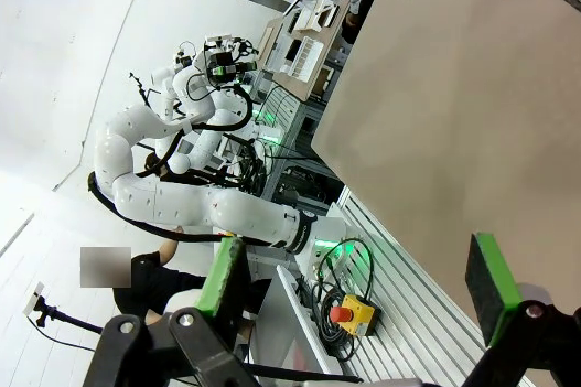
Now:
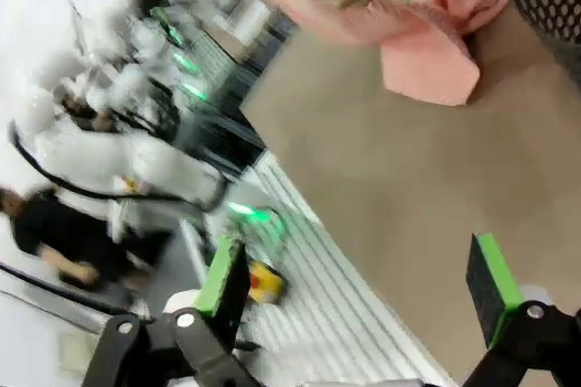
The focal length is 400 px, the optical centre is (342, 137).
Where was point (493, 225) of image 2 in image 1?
[561, 209]
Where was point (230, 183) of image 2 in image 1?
[313, 221]
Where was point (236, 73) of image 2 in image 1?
[306, 113]
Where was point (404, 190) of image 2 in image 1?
[467, 191]
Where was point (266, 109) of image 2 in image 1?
[333, 142]
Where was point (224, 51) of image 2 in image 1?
[294, 96]
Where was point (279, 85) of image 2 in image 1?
[341, 115]
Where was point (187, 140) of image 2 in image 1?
[275, 189]
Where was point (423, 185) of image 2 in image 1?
[486, 182]
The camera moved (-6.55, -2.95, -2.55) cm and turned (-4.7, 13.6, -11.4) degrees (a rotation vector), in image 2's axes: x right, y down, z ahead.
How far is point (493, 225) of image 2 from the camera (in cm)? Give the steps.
In image 1: (561, 209)
Lens distortion: too large to triangulate
Depth by eye ≈ 48.9 cm
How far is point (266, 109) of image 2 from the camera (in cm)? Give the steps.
In image 1: (333, 142)
Lens distortion: small
Without the rotation = (333, 142) rotated by (4.7, -13.6, 11.4) degrees = (239, 97)
Shift in x = 239 − 266 = -27 px
Pixels from centre = 239 − 342 = -103 px
Depth = (focal length × move right − pixels from centre × move ahead) ÷ shift = (400 × (-6.55) − (-103) × (-2.55)) ÷ (-27) = (-2620 − 262.65) ÷ (-27) = -2882.65 ÷ (-27) = 106.8 cm
